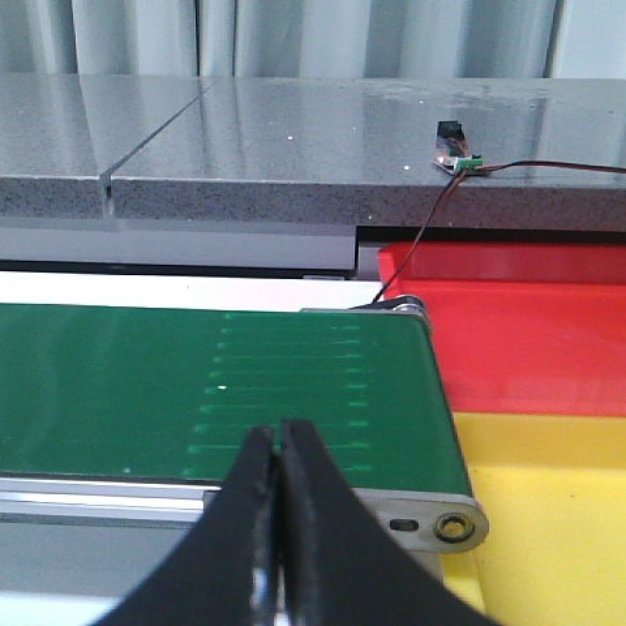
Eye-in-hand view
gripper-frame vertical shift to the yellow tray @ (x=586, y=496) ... 151 millimeters down
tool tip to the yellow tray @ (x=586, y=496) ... 295 millimeters
